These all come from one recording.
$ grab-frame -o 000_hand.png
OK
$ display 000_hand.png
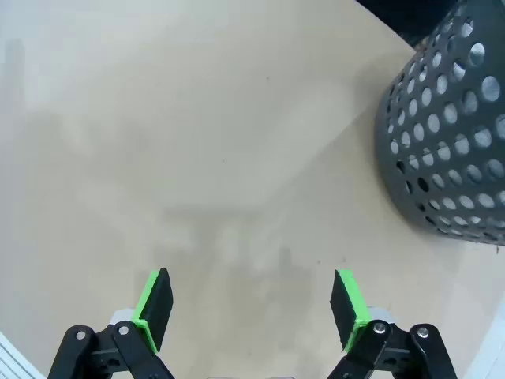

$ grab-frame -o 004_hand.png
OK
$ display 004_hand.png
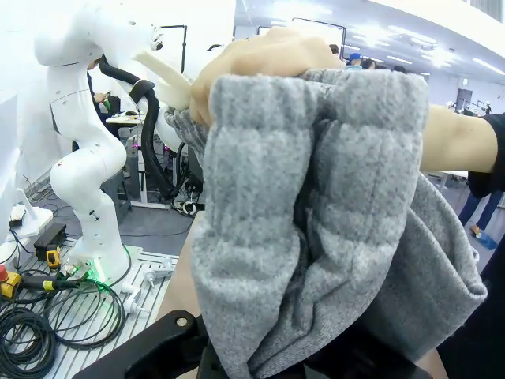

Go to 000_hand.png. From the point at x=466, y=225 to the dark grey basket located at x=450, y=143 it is 78 mm.
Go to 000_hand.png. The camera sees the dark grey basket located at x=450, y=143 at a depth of 158 mm.
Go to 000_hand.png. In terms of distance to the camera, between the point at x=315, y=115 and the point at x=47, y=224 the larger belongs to the point at x=315, y=115.
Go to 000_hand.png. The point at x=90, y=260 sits 219 mm from the camera.
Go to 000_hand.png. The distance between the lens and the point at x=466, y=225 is 186 mm.
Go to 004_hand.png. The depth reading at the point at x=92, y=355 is 522 mm.
